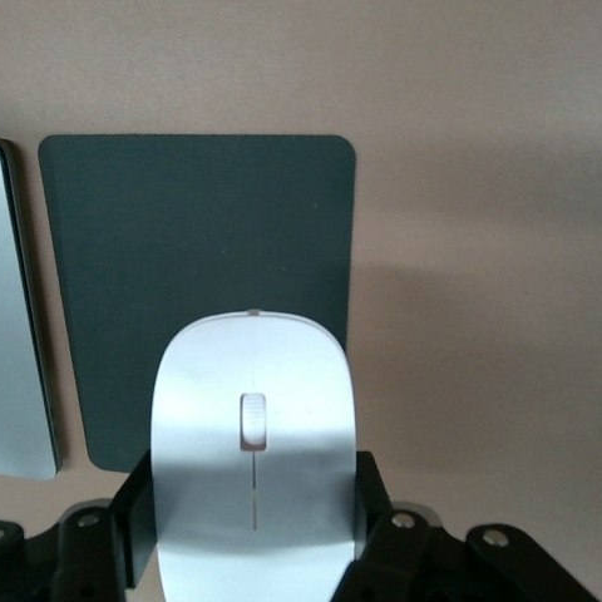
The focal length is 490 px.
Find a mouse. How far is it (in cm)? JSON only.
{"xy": [253, 444], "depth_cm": 13.4}
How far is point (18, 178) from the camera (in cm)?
25.5
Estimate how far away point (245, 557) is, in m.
0.137
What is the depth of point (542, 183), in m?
0.218
